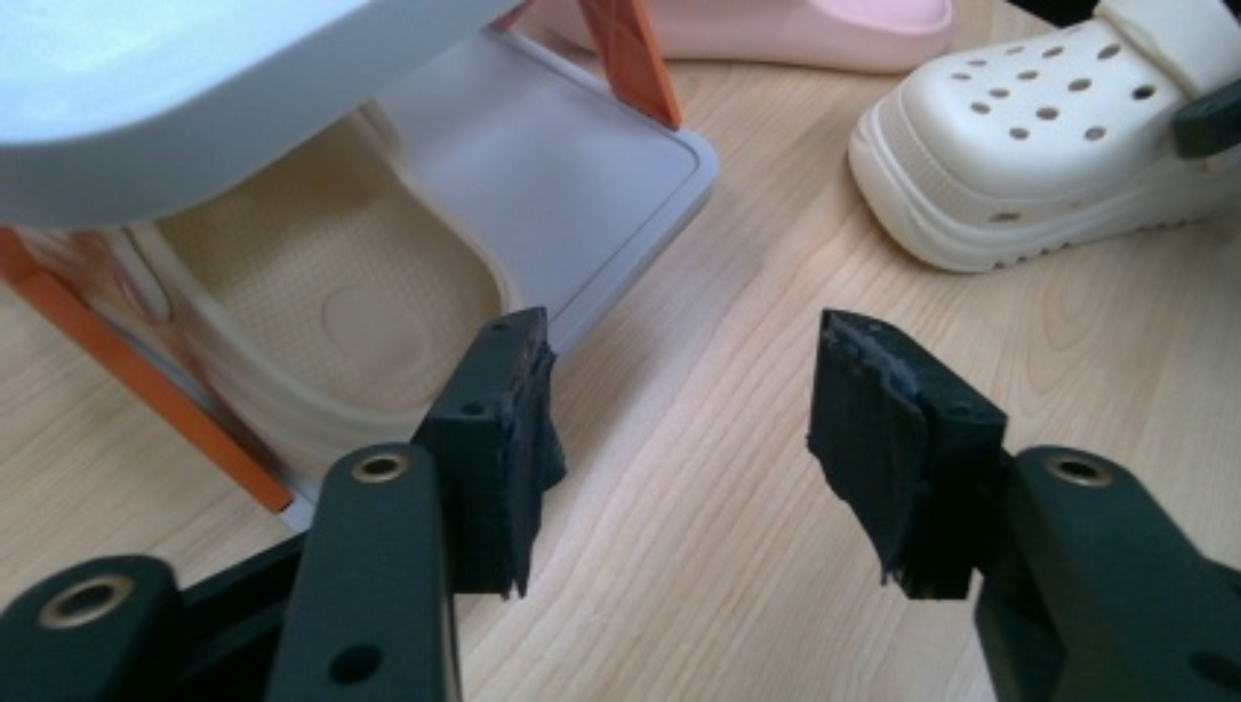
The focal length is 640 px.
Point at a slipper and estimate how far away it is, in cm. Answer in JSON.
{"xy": [1014, 159], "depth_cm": 26.2}
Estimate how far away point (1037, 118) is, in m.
0.269
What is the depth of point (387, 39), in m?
0.082
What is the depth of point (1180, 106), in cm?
26.5
